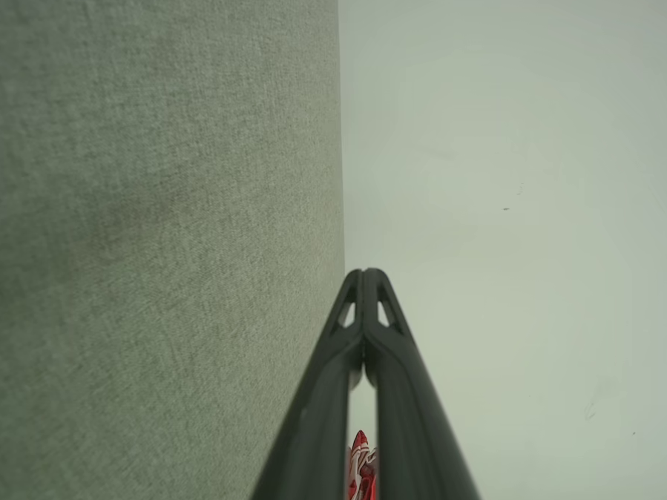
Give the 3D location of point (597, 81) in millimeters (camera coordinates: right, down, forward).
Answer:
(272, -174, 345)

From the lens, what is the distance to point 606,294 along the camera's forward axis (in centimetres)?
38.7

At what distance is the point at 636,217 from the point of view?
0.362 meters

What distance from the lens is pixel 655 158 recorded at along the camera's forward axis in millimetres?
346

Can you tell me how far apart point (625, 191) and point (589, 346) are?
18.4cm

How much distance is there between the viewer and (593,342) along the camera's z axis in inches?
15.89

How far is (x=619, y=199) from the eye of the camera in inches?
14.26

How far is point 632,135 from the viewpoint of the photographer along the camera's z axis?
346mm

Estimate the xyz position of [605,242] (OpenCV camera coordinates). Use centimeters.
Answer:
(30.1, -0.7, 37.5)

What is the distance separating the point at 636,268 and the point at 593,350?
0.108 m

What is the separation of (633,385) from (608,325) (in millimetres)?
92

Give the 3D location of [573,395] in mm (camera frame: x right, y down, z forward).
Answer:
(301, 183, 430)

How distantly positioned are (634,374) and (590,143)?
0.927ft

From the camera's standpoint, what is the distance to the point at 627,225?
36.6cm

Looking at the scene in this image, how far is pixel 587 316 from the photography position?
398mm

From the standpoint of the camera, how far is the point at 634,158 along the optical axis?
1.149ft
